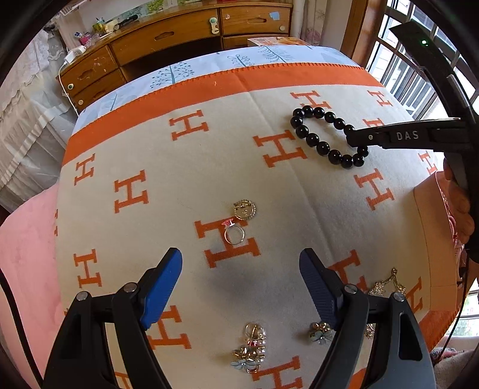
1. What distance is the pink stone from the camera at? Use a full sentence.
From the look of it, the pink stone is 0.160 m from the camera.
2. Would the gold round pendant go between two walls 0.05 m apart? (Y/N)
Y
3. Could you tell me how far apart the pink stone seen at (234, 232) and the gold round pendant seen at (245, 209) really are? Use a full sentence.
The segment joining the pink stone and the gold round pendant has a length of 0.022 m.
4. what is distance of the gold round pendant to the camera
Use a full sentence.
The gold round pendant lies at roughly 0.163 m from the camera.
